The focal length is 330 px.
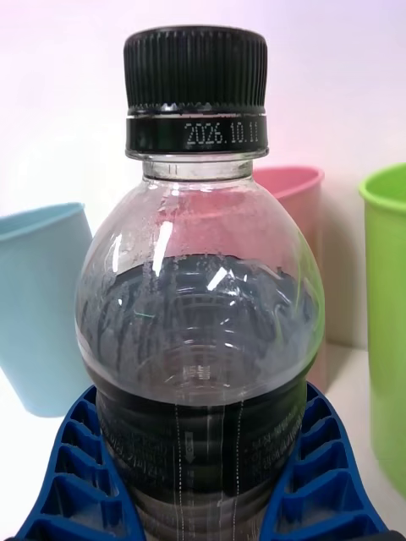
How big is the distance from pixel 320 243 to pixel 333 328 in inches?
6.29

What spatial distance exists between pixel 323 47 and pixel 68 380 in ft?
1.386

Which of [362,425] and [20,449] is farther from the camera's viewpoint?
[20,449]

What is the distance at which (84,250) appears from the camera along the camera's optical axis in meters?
0.374

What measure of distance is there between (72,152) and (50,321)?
31.0 cm

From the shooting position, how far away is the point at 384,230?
0.179 m

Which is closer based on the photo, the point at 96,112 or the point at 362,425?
the point at 362,425

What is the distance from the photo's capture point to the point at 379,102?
0.938ft

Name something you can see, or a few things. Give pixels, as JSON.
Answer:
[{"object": "bottle", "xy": [198, 338]}]

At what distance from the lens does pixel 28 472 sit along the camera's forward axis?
1.072 feet

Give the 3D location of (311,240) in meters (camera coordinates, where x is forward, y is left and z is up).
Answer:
(0.268, -0.090, 0.026)

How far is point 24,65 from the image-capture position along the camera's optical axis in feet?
1.637

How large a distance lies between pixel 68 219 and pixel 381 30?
0.326 metres

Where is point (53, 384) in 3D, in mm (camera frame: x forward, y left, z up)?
(373, 165, -126)

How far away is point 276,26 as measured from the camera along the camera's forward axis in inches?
11.88

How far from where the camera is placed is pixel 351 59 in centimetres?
28.3

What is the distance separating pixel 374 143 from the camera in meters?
0.302

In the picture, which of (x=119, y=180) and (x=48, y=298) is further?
(x=119, y=180)
